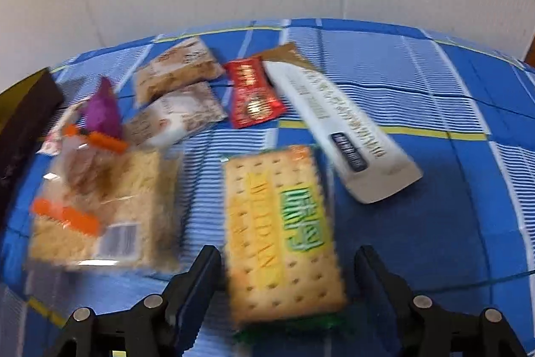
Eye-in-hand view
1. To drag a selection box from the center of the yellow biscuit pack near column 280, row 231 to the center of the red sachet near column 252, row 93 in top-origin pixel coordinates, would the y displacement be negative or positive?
negative
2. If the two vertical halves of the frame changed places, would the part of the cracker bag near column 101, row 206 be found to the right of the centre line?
yes
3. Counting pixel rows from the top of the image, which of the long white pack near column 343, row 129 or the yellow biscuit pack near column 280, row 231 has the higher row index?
the yellow biscuit pack
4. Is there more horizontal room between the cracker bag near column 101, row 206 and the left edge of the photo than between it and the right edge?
no
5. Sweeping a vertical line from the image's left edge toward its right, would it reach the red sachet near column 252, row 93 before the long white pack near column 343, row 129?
yes
